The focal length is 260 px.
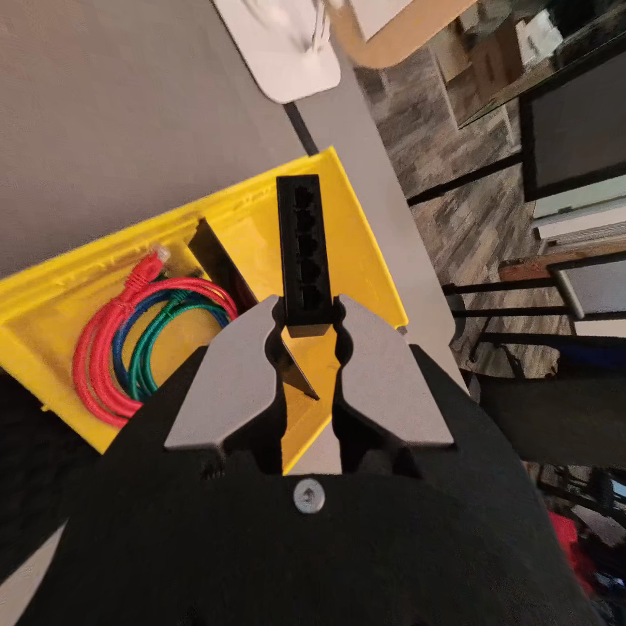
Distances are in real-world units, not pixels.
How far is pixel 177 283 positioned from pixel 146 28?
0.265 m

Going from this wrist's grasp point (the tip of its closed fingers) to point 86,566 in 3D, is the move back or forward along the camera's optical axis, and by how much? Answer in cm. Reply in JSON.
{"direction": "back", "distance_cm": 10.0}

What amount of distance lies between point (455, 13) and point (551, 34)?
3.533m

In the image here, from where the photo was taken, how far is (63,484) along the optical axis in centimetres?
19.8

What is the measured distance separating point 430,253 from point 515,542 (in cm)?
202.6

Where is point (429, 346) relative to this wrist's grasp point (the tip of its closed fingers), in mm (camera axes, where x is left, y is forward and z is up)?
(-241, 397, -76)

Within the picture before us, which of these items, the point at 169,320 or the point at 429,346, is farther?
the point at 429,346

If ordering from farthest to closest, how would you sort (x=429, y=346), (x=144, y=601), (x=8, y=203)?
(x=429, y=346), (x=8, y=203), (x=144, y=601)

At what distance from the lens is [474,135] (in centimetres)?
241.1

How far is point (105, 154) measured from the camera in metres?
0.235

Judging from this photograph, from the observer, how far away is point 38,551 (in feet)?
0.661

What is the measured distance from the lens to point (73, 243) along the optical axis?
220mm

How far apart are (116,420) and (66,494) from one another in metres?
0.077

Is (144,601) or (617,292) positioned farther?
(617,292)

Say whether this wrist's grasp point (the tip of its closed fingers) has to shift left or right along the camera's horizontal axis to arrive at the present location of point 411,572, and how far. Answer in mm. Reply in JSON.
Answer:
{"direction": "right", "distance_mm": 17}

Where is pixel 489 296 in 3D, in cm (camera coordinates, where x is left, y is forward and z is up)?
(-164.1, 244.1, 15.0)

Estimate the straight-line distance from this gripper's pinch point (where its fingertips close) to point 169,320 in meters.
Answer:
0.154

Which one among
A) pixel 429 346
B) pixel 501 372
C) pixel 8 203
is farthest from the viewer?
pixel 501 372

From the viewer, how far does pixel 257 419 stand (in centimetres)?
6.9

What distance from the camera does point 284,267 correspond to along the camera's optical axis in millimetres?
131

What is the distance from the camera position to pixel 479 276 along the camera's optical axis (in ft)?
7.629

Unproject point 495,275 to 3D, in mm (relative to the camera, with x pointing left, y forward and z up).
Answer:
(-1769, 2542, 368)

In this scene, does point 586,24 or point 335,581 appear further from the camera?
point 586,24

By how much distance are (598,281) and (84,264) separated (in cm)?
83.5

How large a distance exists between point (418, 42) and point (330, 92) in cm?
21.1

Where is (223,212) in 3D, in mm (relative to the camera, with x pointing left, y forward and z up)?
(79, 232, 89)

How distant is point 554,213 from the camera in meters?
3.197
